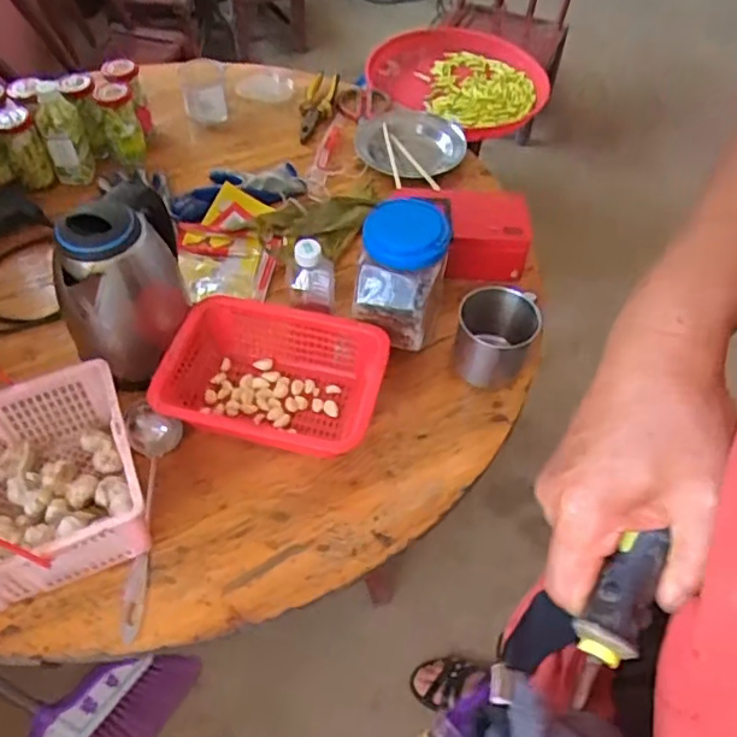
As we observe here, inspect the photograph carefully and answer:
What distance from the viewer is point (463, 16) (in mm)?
1775

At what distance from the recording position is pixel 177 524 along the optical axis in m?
0.748

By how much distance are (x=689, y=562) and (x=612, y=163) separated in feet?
6.422

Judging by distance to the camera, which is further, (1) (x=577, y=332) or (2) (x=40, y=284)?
(1) (x=577, y=332)

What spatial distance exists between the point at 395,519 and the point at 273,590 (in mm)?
154

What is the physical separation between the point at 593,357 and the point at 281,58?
4.747ft

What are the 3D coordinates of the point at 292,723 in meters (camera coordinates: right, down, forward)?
(-0.139, 0.647, 1.221)

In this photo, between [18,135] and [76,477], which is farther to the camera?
[18,135]

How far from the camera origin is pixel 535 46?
6.039 feet

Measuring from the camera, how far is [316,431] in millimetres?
822

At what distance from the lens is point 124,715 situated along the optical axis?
1151 millimetres

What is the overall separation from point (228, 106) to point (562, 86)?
1.074m

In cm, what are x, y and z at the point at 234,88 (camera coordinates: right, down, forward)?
(-25.6, -53.5, 127.8)

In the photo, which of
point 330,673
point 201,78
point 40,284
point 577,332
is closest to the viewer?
point 40,284

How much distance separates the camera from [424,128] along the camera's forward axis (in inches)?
45.84

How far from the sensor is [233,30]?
215.4cm

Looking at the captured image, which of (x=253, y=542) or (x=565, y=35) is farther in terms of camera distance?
(x=565, y=35)

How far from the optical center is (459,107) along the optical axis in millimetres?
1595

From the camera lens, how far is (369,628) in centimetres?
132.8

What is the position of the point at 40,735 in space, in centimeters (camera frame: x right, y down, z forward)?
(-52.9, 59.1, 107.8)

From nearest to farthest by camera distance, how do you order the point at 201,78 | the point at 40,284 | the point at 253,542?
the point at 253,542 < the point at 40,284 < the point at 201,78

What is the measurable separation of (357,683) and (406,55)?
144.2cm

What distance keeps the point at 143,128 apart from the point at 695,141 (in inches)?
64.22
